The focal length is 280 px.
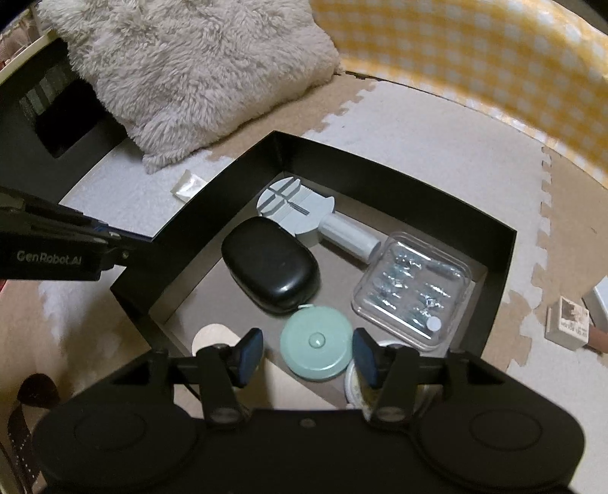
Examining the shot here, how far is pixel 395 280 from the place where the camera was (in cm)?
20.1

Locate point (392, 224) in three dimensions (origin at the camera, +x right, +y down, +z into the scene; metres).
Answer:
(0.063, -0.030, 0.209)

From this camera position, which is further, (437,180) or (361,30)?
(361,30)

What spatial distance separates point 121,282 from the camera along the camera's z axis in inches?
6.02

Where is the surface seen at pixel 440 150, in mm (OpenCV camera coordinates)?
(150, -130, 283)

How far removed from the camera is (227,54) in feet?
0.83

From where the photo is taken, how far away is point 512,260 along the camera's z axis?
7.98 inches

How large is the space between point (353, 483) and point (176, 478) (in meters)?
0.03

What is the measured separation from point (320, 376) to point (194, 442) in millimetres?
129

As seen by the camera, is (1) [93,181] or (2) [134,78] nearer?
(2) [134,78]

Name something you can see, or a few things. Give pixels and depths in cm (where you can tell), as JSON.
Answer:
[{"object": "yellow checked cloth wall", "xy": [475, 57], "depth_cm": 25.8}, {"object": "black oval case", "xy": [269, 264], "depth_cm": 18.8}, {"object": "mint round tape measure", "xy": [315, 347], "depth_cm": 17.3}, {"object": "printed block", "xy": [568, 323]}, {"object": "white jar", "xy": [356, 384], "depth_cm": 15.4}, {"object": "fluffy cream cushion", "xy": [197, 68], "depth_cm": 24.8}]

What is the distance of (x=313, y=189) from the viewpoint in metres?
0.24

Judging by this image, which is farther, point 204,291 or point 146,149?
point 146,149

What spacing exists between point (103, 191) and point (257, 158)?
27.7 cm

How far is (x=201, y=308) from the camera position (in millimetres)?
209

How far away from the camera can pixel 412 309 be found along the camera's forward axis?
0.618 feet

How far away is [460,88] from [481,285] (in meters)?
0.34

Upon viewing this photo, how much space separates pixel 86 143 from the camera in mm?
331
